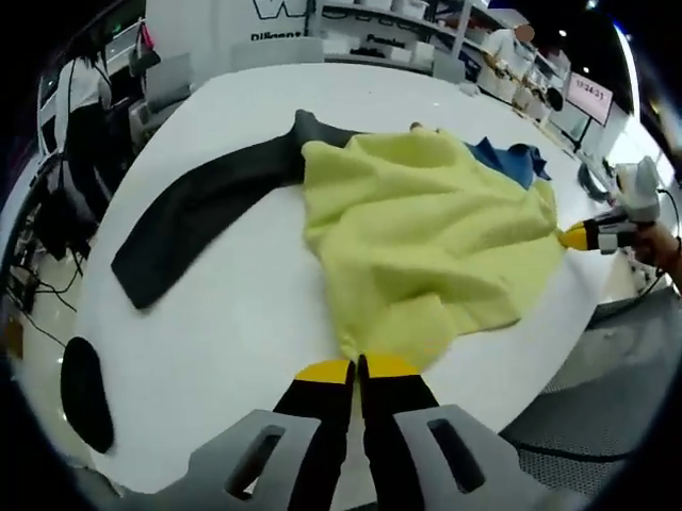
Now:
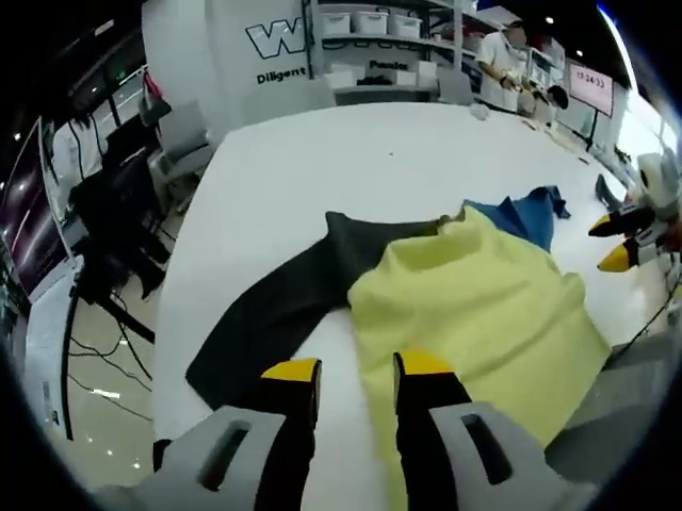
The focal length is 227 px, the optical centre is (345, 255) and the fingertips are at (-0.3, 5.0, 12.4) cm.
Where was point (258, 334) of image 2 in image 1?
[196, 207]
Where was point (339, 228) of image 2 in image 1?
[306, 124]
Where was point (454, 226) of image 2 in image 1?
[426, 131]
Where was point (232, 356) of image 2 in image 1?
[163, 231]
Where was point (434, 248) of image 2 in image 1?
[403, 144]
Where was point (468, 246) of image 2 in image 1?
[440, 156]
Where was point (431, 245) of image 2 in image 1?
[398, 139]
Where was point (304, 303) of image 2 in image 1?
[257, 171]
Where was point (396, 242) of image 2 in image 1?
[363, 135]
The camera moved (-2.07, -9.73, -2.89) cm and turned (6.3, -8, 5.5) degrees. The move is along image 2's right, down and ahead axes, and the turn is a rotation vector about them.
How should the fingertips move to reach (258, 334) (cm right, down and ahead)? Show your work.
Same point in image 1: (196, 207)
Lens distortion: too large to triangulate
Depth by eye ≈ 22.0 cm
Right of the camera ≈ -9.4 cm
Down from the camera ≈ 8.5 cm
From the fingertips = (right, down, depth) − fingertips = (-9.4, 8.5, 22.0) − (-0.3, 5.0, 12.4) = (-9.1, 3.5, 9.6) cm
Would the fingertips close on that exact spot? no
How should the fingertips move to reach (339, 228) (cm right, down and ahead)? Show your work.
Same point in image 1: (306, 124)
Lens distortion: too large to triangulate
Depth by eye ≈ 27.8 cm
Right of the camera = (x − centre x) × depth / focal length = (339 − 345) × 27.8 / 227 = -0.7 cm
Down from the camera = (y − centre y) × depth / focal length = (228 − 255) × 27.8 / 227 = -3.3 cm
From the fingertips = (right, down, depth) − fingertips = (-0.7, -3.3, 27.8) − (-0.3, 5.0, 12.4) = (-0.4, -8.3, 15.4) cm
Would the fingertips close on that exact spot? no
